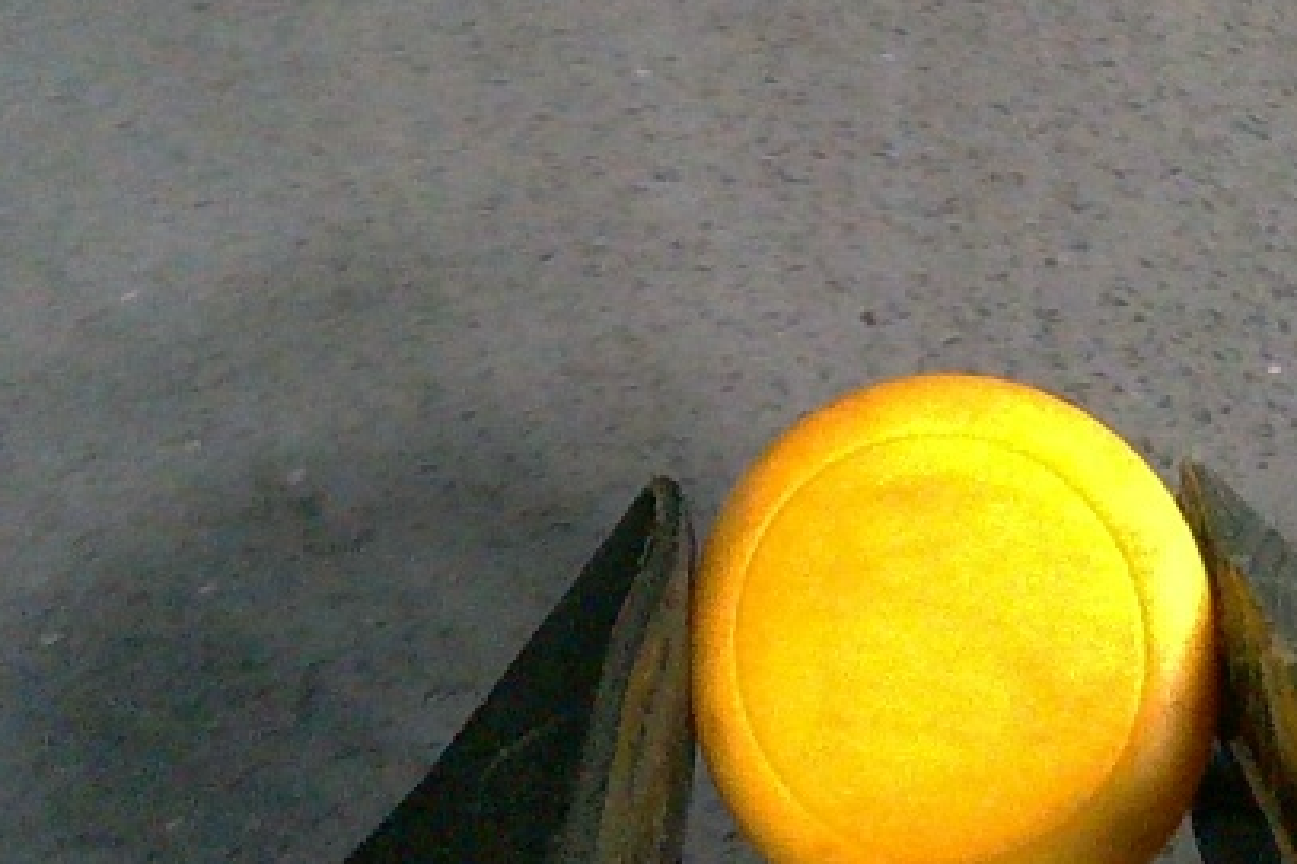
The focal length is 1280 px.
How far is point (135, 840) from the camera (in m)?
0.222
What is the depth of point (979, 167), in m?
0.293
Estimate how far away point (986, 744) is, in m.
0.080
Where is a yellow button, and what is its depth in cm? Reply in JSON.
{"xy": [954, 610], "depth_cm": 8.3}
